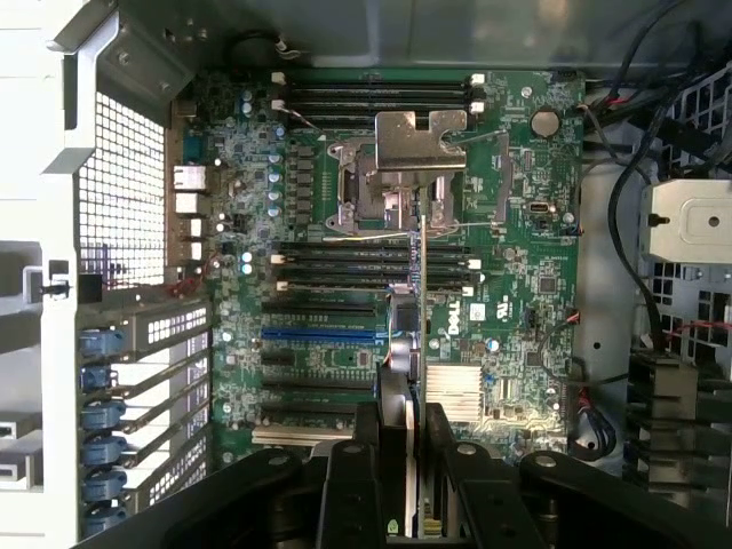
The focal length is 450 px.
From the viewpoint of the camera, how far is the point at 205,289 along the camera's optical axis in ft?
1.174

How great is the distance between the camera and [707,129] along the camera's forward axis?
0.289 metres

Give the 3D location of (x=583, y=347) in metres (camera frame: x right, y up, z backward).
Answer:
(0.175, -0.054, -0.358)

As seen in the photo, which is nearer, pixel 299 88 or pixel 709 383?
pixel 709 383

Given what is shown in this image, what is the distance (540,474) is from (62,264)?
219 mm

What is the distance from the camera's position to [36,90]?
382mm

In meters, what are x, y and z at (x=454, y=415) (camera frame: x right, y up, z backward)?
(0.068, -0.104, -0.344)

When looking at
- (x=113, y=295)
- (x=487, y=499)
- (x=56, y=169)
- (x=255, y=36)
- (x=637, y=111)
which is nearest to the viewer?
(x=487, y=499)

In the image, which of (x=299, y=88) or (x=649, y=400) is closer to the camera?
(x=649, y=400)

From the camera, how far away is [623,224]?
1.139 ft

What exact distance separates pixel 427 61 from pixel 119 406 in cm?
30.7

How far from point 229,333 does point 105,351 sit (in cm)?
12.4

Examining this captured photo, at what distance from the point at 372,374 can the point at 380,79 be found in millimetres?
227

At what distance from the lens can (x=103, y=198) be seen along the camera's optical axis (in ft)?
0.808

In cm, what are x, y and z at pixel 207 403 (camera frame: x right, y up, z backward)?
(-12.6, -9.9, -35.9)

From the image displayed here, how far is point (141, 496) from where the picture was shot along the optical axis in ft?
0.860

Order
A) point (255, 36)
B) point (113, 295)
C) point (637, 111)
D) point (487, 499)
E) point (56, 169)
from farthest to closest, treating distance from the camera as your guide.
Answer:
point (637, 111)
point (255, 36)
point (113, 295)
point (56, 169)
point (487, 499)

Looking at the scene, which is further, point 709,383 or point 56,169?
point 709,383

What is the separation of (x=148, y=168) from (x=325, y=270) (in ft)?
0.465

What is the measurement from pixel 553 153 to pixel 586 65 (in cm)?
6.6

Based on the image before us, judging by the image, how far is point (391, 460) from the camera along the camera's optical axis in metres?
0.128

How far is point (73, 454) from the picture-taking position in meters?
0.213

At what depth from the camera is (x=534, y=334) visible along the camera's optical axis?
13.62 inches
